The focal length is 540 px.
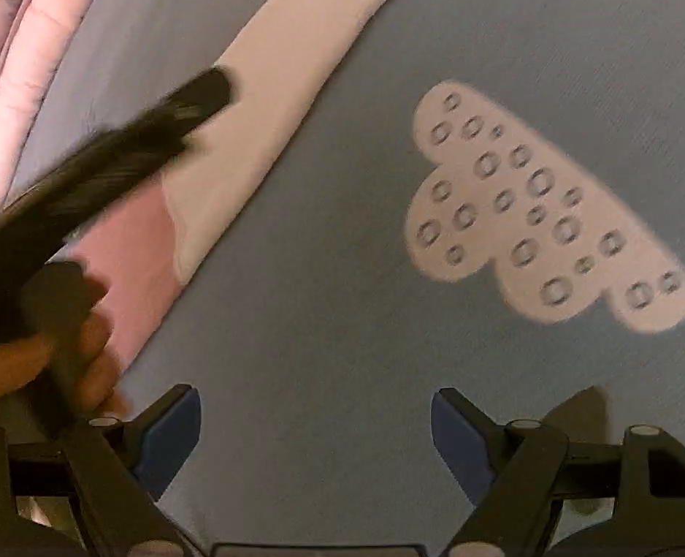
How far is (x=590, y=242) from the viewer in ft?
0.565

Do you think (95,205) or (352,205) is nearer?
(95,205)

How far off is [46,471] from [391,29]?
0.803ft

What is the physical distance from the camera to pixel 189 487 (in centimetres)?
30.3

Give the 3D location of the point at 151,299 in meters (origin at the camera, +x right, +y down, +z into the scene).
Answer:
(-0.130, 0.014, 0.356)

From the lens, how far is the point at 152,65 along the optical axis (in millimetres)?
450

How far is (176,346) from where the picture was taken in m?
0.334

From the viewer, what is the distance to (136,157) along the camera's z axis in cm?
17.5

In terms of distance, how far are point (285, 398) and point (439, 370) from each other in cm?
8.8

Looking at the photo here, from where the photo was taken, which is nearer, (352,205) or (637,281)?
(637,281)

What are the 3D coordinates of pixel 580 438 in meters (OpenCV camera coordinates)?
(0.079, 0.053, 0.164)

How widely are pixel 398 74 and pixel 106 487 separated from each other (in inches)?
8.81

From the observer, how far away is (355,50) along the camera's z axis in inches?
10.47

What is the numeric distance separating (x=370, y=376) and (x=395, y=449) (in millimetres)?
33

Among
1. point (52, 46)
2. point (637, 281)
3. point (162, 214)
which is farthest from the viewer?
point (52, 46)

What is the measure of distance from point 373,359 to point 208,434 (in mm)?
125

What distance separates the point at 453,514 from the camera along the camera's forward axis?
0.189 metres

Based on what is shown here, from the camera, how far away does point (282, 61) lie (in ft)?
0.996

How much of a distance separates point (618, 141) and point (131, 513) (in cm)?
18.1

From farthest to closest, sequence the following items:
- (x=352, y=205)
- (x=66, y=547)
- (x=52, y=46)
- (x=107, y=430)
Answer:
(x=52, y=46) → (x=352, y=205) → (x=107, y=430) → (x=66, y=547)

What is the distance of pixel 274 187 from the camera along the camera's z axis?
0.292 m

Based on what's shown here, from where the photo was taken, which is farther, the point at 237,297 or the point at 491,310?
the point at 237,297

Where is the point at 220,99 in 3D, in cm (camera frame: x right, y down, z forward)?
(-4.9, -7.3, 21.1)
